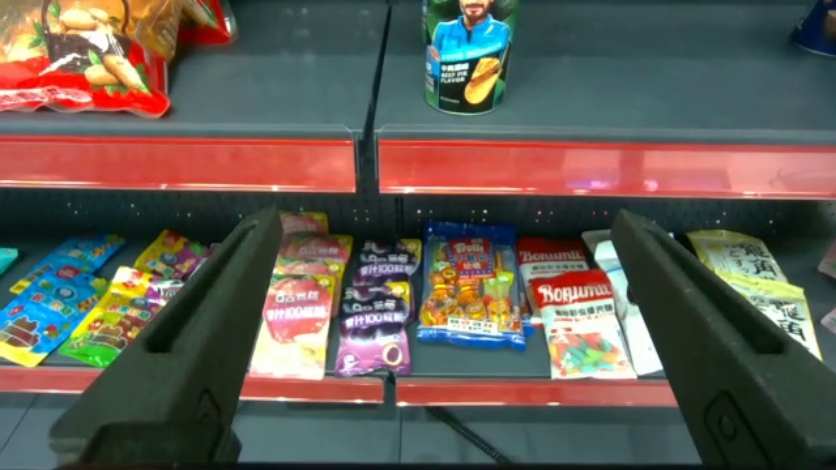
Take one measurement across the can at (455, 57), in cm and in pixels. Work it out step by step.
Actual size ≈ 6.0 cm
Endpoints: (426, 57), (508, 57)
Size in the image = 508 - 426 = 82 px
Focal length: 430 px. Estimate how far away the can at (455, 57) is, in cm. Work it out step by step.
Distance from the camera = focal length × actual size / size in the image = 430 × 6.0 / 82 = 31.5 cm
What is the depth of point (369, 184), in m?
0.330
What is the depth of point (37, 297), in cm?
69.8
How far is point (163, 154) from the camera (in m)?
0.319
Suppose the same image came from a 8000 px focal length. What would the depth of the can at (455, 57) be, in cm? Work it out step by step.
Distance from the camera = focal length × actual size / size in the image = 8000 × 6.0 / 82 = 585.4 cm
